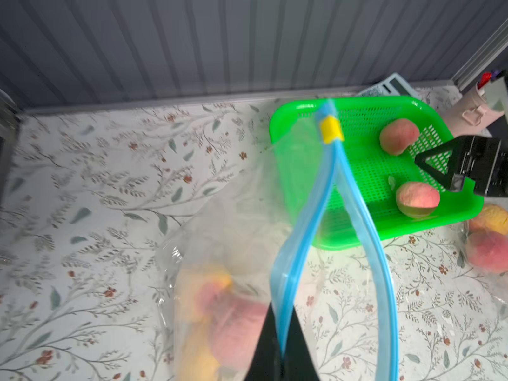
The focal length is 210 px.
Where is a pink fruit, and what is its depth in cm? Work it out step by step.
Pixel: (492, 254)
Endpoints: (486, 270), (498, 233)
Span in the image = √((498 - 486)² + (270 - 233)²) = 39 px
Real span ≈ 6.9 cm
Distance from the camera = focal length · real span / span in the image = 210 · 6.9 / 39 = 37.2 cm
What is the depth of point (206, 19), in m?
0.379
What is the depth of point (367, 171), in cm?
48.3
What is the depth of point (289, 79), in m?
0.532
